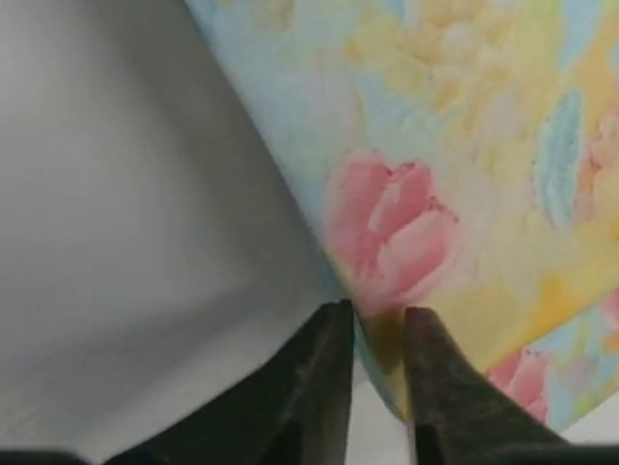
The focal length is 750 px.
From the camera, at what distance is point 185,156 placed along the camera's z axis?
0.151 m

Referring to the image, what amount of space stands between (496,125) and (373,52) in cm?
3.0

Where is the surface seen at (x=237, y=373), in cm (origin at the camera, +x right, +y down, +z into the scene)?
(-1.5, 3.1, 16.8)

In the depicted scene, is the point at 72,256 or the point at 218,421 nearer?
the point at 218,421

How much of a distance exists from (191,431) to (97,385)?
78 millimetres

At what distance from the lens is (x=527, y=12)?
0.138 metres

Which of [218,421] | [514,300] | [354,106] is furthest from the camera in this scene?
[514,300]

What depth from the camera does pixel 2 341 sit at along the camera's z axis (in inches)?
5.88

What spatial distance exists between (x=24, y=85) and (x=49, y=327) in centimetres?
4.6

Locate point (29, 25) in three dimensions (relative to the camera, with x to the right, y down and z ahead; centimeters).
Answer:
(-4.7, -3.5, 13.5)

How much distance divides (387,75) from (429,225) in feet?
0.095

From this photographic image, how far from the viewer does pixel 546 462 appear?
3.3cm

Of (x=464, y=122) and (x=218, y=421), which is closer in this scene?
(x=218, y=421)

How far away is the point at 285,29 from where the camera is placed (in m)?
0.121

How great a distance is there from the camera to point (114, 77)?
0.142 metres

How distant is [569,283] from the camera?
15.5cm

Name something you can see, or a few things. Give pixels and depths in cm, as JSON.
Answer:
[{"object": "floral skirt", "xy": [612, 54], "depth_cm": 14.9}]

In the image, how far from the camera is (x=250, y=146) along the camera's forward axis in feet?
0.509
